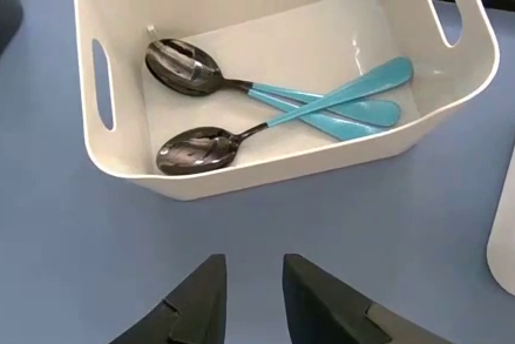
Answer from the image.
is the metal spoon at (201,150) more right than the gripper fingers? No
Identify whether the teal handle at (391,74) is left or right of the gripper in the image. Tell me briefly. The teal handle at (391,74)? right.
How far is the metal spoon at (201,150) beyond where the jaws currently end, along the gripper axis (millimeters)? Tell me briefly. 146 mm or so.
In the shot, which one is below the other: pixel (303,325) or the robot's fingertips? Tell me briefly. In the shot, pixel (303,325) is below the robot's fingertips.
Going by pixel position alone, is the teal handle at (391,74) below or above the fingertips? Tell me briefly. The teal handle at (391,74) appears above the fingertips in the picture.
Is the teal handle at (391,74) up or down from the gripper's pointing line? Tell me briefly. Go up.
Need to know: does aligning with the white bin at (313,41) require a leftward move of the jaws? No
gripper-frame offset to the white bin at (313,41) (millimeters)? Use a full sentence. It's 49 mm right, 72 mm up and 197 mm forward in the gripper's frame.
